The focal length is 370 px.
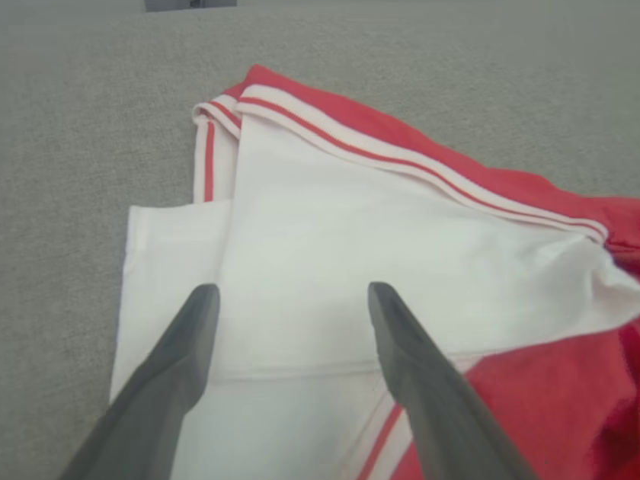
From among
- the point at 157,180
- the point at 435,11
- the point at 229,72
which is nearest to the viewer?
the point at 157,180

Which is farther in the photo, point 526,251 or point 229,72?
point 229,72

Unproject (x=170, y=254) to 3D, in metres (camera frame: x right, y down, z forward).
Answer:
(-0.055, 0.005, 0.135)

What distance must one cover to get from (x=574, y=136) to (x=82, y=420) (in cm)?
30.7

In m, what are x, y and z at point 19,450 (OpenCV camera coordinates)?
(-0.087, 0.061, 0.097)

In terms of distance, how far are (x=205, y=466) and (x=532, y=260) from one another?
0.424ft

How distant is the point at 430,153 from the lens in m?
0.180

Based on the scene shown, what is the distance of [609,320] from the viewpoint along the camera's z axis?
0.124 metres

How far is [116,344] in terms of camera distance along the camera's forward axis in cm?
11.9

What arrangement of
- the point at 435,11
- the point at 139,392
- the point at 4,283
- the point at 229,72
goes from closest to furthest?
the point at 139,392, the point at 4,283, the point at 229,72, the point at 435,11

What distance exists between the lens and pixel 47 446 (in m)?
0.099

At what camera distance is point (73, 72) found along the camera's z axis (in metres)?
0.184

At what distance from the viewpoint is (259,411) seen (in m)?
0.109

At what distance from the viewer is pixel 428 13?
311 mm

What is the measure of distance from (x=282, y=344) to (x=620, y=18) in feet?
1.831

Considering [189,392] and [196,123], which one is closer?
[189,392]

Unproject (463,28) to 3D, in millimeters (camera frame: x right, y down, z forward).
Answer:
(113, -166, 307)

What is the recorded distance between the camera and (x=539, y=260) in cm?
13.7

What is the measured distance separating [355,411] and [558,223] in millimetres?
115

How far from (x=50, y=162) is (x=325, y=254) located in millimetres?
120

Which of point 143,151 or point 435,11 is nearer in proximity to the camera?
point 143,151

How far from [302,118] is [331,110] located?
16mm

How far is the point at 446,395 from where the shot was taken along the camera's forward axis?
70 mm
